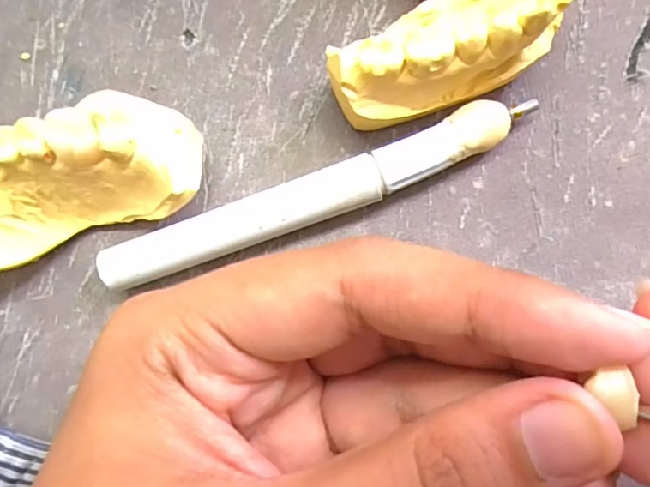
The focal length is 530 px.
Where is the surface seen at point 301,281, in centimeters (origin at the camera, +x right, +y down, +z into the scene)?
(-0.4, 0.6, 8.5)

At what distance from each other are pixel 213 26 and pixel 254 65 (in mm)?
17

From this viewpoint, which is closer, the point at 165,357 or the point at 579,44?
the point at 165,357

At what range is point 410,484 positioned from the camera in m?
0.075

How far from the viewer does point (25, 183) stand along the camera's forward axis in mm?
129

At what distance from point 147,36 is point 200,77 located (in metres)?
0.020

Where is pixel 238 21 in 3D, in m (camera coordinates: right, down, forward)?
(-0.024, -0.061, 0.147)

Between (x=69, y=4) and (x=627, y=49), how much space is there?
153mm

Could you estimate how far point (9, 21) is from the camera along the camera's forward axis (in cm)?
15.3

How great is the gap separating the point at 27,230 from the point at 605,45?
0.155 meters

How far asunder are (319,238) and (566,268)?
0.205 ft

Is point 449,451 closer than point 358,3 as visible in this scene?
Yes

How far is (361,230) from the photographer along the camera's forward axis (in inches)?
5.46

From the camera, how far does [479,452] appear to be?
2.99 inches

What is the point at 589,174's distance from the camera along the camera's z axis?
135 mm

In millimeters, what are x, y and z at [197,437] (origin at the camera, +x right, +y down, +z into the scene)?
(-21, 32, 87)

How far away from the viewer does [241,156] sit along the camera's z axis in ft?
0.471

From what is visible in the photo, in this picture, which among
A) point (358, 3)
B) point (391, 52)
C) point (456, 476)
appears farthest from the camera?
point (358, 3)

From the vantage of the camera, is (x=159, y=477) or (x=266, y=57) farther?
(x=266, y=57)

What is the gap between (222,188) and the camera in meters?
0.143

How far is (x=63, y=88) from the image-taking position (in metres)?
0.150

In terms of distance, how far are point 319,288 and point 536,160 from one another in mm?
81

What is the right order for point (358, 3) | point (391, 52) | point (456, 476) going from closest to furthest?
point (456, 476), point (391, 52), point (358, 3)
